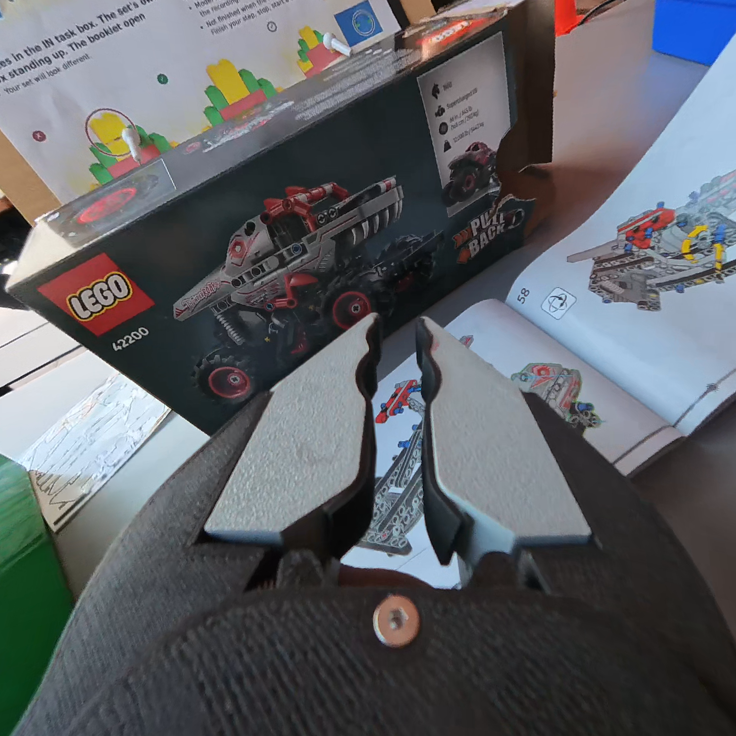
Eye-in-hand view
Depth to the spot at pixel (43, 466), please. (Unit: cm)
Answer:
32.1 cm.
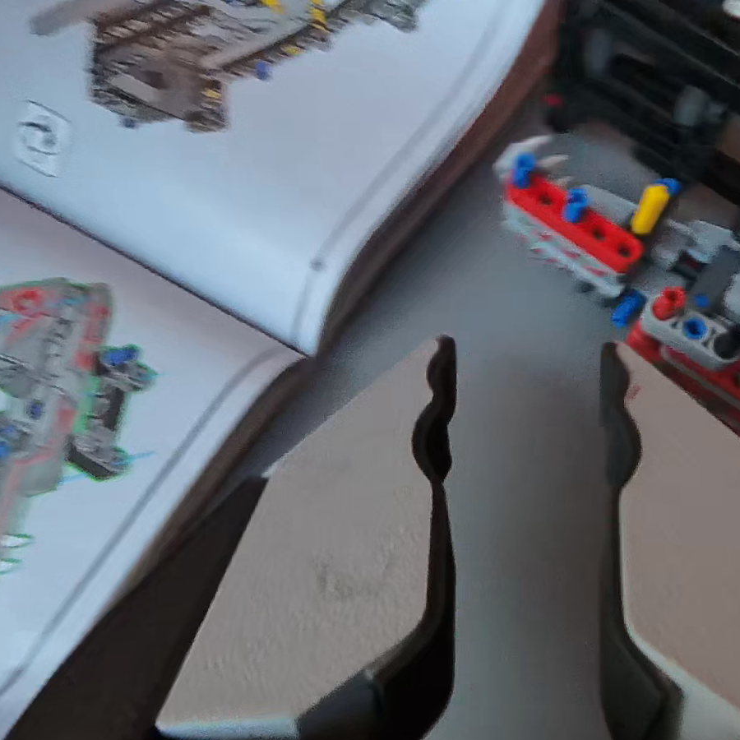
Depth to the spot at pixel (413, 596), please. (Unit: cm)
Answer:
7.6 cm.
